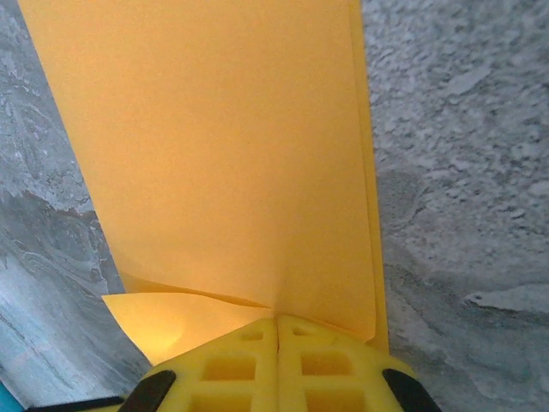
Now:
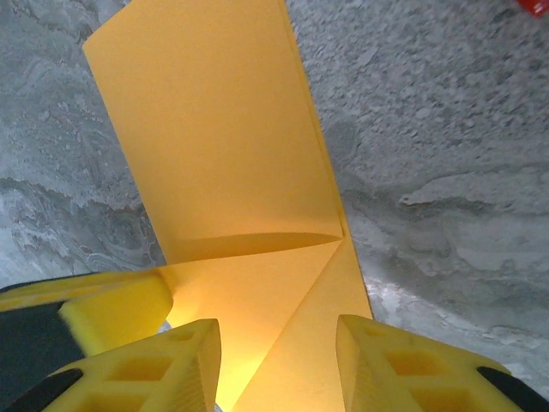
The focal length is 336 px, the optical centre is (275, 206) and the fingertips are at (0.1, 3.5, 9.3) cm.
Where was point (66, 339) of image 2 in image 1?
out of view
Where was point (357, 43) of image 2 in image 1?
[454, 55]
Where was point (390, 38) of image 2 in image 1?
[519, 58]
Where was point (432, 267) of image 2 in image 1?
[495, 388]
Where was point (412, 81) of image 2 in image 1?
[539, 135]
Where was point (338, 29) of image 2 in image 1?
[425, 26]
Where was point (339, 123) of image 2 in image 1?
[394, 172]
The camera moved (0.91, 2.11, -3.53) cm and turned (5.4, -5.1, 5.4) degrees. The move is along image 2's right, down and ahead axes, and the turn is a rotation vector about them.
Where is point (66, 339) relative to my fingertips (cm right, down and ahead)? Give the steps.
In image 1: out of view, so can't triangulate
Estimated depth ≈ 10.5 cm
Right of the camera = (x - centre x) * depth / focal length = (66 - 275) * 10.5 / 336 = -6.5 cm
Down from the camera = (y - centre y) * depth / focal length = (339 - 206) * 10.5 / 336 = 4.2 cm
From the fingertips = (right, down, depth) - fingertips = (-6.5, 4.2, 10.5) - (0.1, 3.5, 9.3) = (-6.6, 0.7, 1.2) cm
Between the fingers? no
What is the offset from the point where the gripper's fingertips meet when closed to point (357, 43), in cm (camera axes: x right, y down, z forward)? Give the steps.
In image 1: (454, 55)
Lens distortion: small
Without the rotation = (454, 55) rotated by (-5.4, 5.1, -5.4) degrees = (472, 68)
Shift in x = 472 - 357 = 115 px
Pixels from centre = 472 - 275 = 197 px
Depth = (focal length * move right - pixels from centre * move ahead) / shift = (336 * 0.91 - 197 * (-3.53)) / 115 = (305.76 - (-695.41)) / 115 = 1001.17 / 115 = 8.7 cm
Right of the camera = (x - centre x) * depth / focal length = (357 - 275) * 8.7 / 336 = 2.1 cm
Down from the camera = (y - centre y) * depth / focal length = (43 - 206) * 8.7 / 336 = -4.2 cm
From the fingertips = (right, down, depth) - fingertips = (2.1, -4.2, 8.7) - (0.1, 3.5, 9.3) = (2.0, -7.7, -0.6) cm
Between the fingers? no
